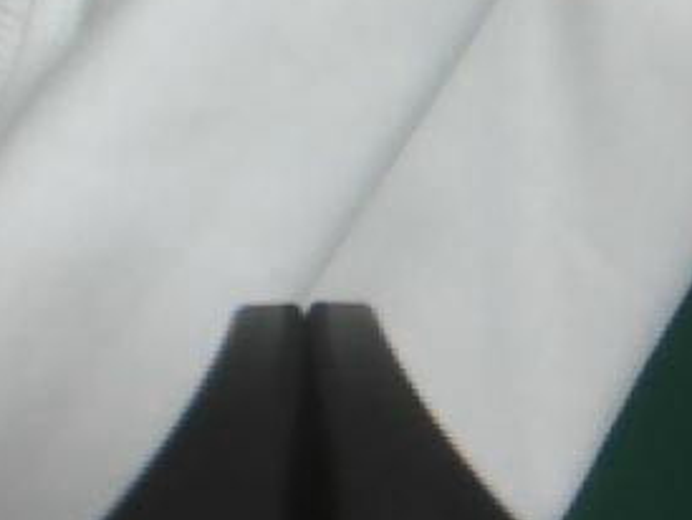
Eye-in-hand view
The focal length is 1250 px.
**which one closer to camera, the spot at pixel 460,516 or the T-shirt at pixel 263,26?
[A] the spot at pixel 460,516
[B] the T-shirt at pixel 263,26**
[A] the spot at pixel 460,516

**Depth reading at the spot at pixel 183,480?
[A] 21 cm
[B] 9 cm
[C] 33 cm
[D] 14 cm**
[B] 9 cm

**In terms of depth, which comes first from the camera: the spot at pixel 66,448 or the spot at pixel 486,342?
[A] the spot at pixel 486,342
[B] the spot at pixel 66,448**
[B] the spot at pixel 66,448

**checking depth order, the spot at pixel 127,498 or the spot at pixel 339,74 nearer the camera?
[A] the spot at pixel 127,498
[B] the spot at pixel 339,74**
[A] the spot at pixel 127,498

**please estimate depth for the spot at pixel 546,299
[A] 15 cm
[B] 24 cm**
[B] 24 cm

